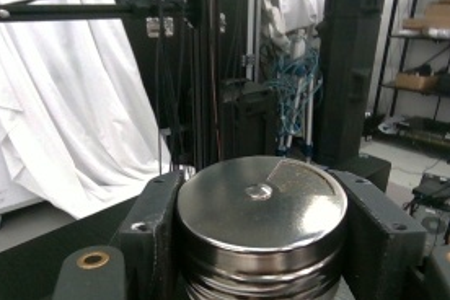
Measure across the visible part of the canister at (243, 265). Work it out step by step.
True span: about 3.5 cm
Endpoints: (183, 265), (339, 265)
Apparent span = 339 - 183 = 156 px
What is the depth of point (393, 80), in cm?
280.7
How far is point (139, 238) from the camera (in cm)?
7.0
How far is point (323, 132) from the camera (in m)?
2.36
